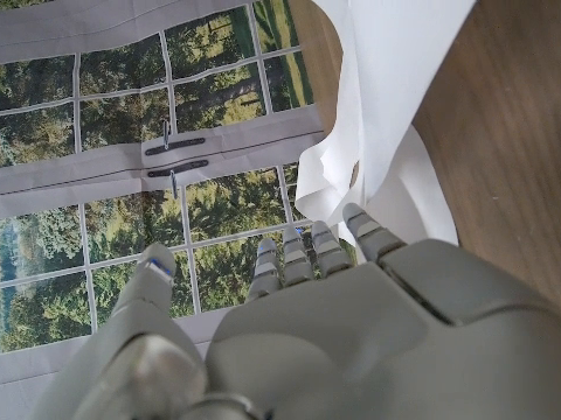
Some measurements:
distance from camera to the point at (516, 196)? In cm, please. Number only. 14.1
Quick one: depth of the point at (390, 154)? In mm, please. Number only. 142
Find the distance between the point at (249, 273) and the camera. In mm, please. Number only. 485
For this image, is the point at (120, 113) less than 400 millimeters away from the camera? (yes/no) No.
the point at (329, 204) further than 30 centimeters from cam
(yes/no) Yes.
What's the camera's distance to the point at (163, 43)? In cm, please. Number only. 57.0
